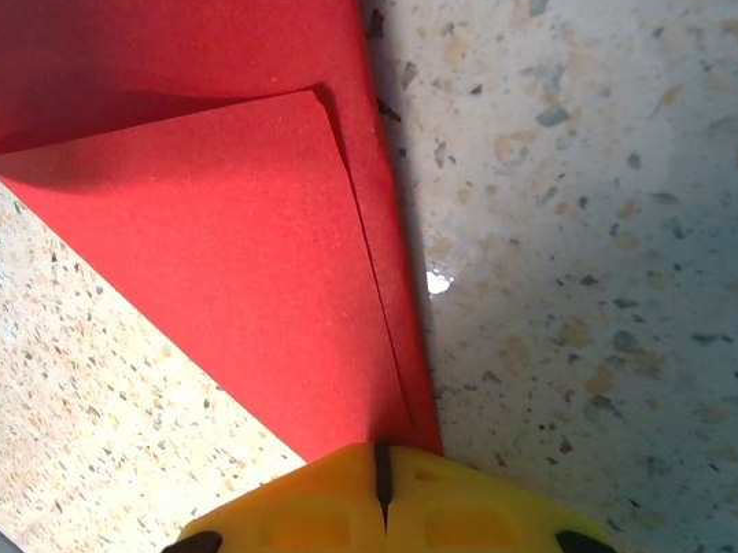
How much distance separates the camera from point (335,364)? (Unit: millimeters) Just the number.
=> 89
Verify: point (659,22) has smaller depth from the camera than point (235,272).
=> yes
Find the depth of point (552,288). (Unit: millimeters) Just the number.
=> 66
